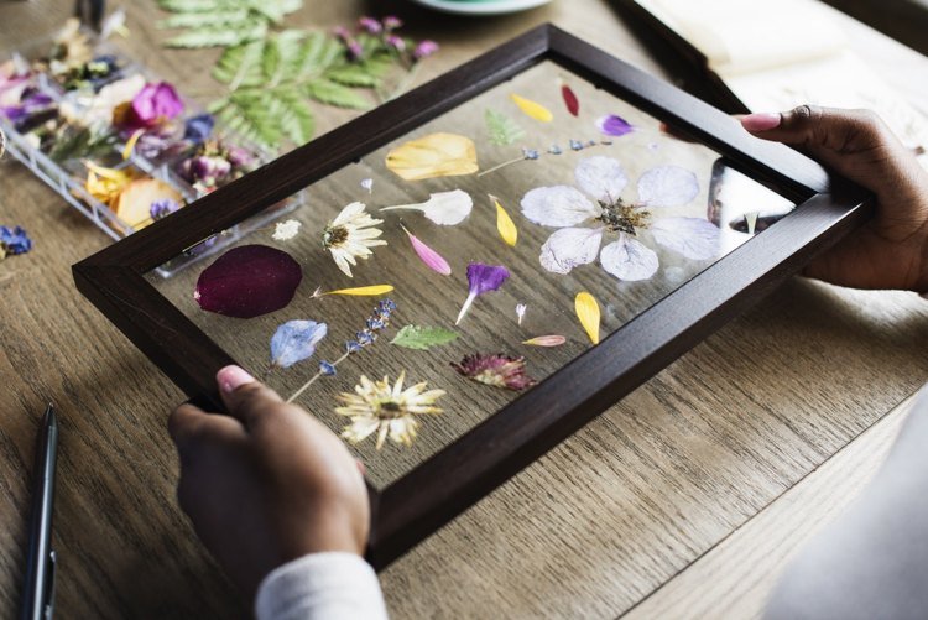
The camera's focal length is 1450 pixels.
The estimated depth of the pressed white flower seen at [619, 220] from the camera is 63.6 centimeters.
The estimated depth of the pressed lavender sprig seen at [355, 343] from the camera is 58.4 centimeters.
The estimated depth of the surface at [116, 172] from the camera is 71.3 centimeters.
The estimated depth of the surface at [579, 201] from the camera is 64.6 centimeters.
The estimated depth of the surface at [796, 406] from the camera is 62.5 centimeters.
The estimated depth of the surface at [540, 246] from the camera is 62.4 centimeters.
